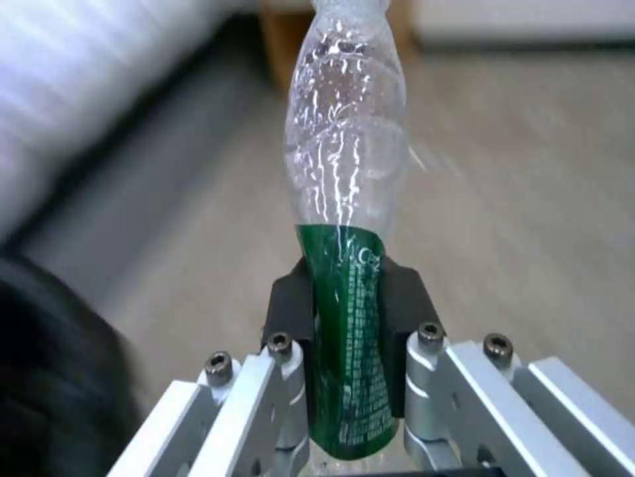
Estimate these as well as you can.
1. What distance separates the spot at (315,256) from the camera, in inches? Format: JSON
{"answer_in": 4.4}
